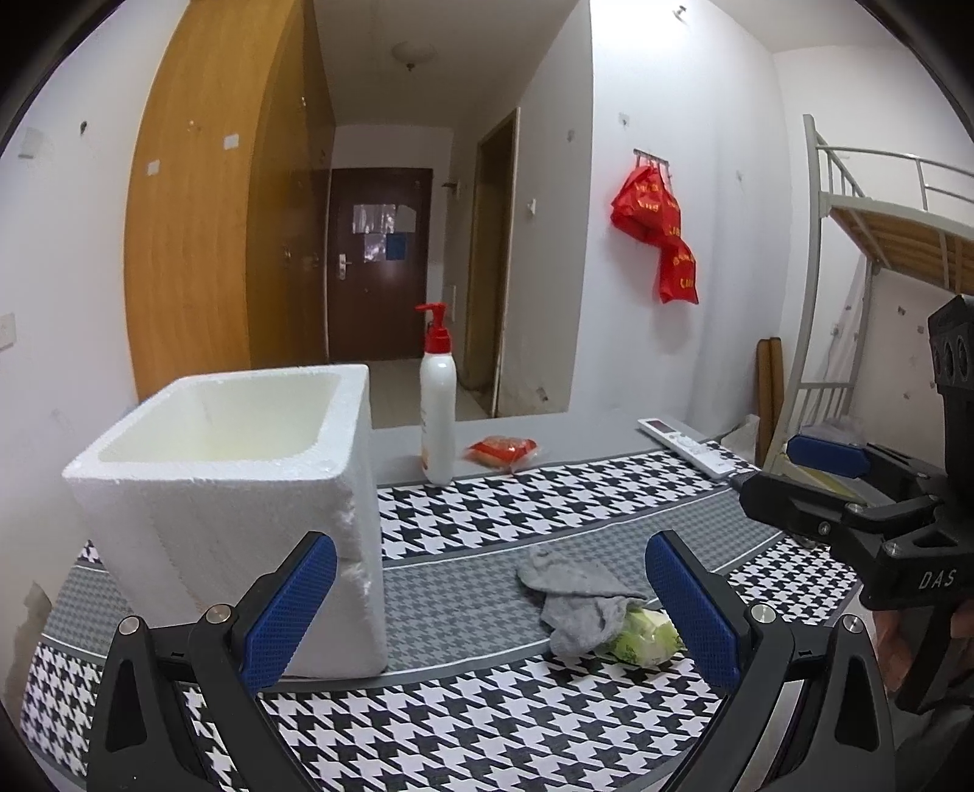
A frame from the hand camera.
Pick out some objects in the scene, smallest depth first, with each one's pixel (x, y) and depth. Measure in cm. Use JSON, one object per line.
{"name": "white styrofoam box", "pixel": [201, 491], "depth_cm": 12.1}
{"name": "green plastic package", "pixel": [648, 638], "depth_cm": 19.6}
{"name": "gray cloth", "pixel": [585, 607], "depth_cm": 23.2}
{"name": "white pump bottle", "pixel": [437, 370], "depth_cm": 37.9}
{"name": "red snack package", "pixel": [511, 454], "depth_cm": 45.8}
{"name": "white remote control", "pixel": [708, 460], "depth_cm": 47.1}
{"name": "red plastic bag", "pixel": [645, 208], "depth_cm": 116.3}
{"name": "brown door", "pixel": [377, 245], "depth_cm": 331.3}

